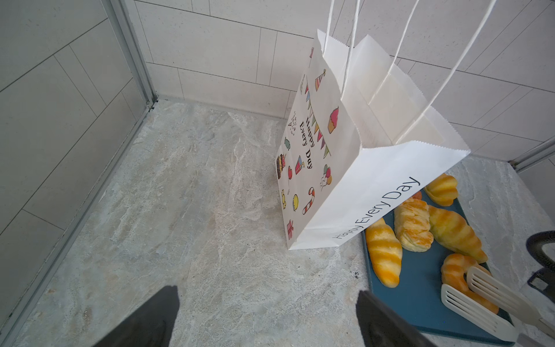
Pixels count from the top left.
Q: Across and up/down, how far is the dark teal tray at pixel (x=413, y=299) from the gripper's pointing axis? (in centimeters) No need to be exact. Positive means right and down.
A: +28, +26
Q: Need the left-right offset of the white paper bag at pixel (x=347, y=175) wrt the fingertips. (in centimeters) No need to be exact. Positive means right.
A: +8
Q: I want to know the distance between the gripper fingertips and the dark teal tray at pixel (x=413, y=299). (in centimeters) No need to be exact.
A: 42
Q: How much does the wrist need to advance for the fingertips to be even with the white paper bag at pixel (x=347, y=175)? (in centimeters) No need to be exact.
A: 11
